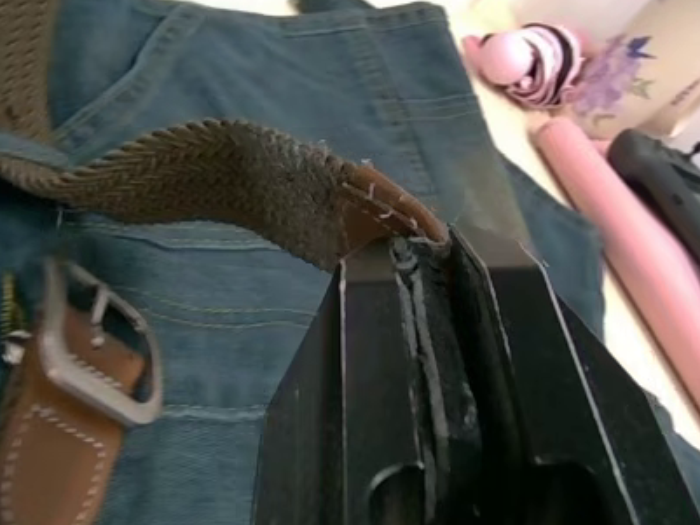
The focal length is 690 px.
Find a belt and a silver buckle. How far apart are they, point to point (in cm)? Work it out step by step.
Belt: at (63, 461), depth: about 15.8 cm
Silver buckle: at (67, 368), depth: about 16.0 cm
Offset across the image: about 2.1 cm
Depth offset = 16.0 - 15.8 = 0.2 cm
Distance = sqrt(offset across the image^2 + depth offset^2) = sqrt(2.1^2 + 0.2^2) = 2.1 cm
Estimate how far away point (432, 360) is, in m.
0.07
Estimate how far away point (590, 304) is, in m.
0.43
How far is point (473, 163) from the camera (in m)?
0.40
